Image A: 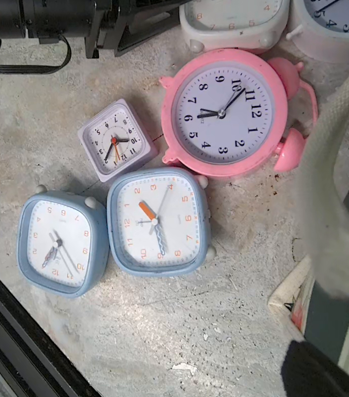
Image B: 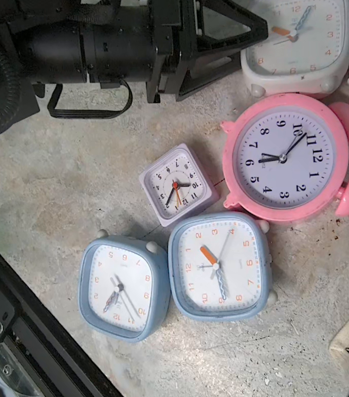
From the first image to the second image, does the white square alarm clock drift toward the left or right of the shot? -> right
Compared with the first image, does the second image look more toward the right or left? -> left
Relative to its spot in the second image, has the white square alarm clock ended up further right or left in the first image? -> left
